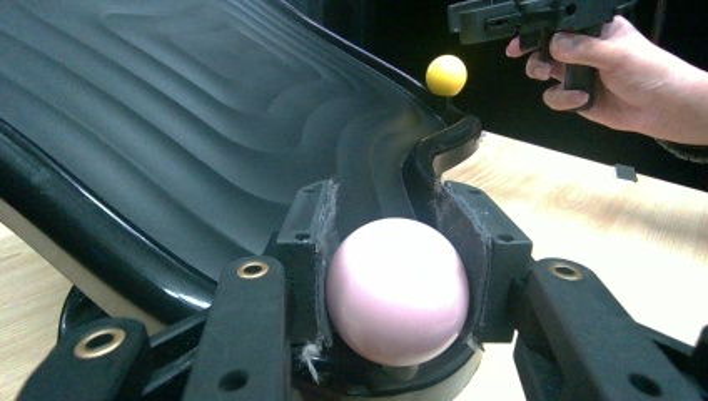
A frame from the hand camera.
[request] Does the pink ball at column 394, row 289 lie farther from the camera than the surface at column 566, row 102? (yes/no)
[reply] No.
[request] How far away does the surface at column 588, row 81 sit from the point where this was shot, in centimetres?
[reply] Roughly 30.8 cm.
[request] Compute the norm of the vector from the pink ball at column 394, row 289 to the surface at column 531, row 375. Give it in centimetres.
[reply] Roughly 2.9 cm.
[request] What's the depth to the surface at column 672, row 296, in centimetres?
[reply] Roughly 26.9 cm.
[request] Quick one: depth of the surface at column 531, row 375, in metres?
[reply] Roughly 0.065 m.
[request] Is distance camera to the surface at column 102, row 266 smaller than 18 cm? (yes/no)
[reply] Yes.
